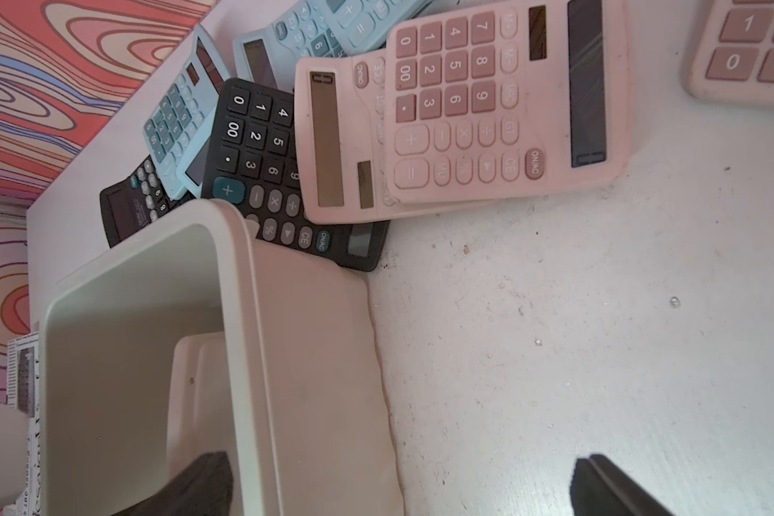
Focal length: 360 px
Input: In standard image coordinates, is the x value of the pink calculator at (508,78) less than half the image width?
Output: No
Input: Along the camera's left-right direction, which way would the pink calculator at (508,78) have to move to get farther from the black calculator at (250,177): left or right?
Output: Right
